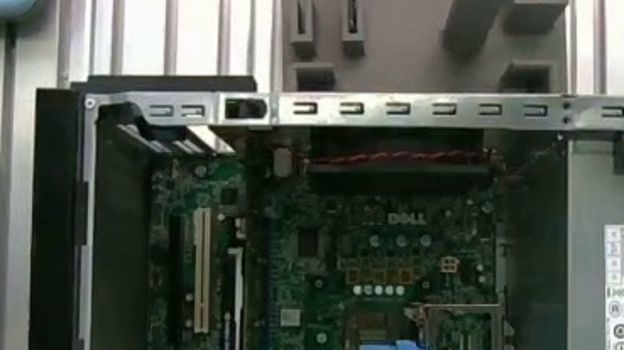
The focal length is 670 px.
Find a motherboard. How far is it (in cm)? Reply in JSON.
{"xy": [279, 271], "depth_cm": 47.0}
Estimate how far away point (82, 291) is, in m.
0.318
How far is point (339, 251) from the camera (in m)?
0.471
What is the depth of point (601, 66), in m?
0.498
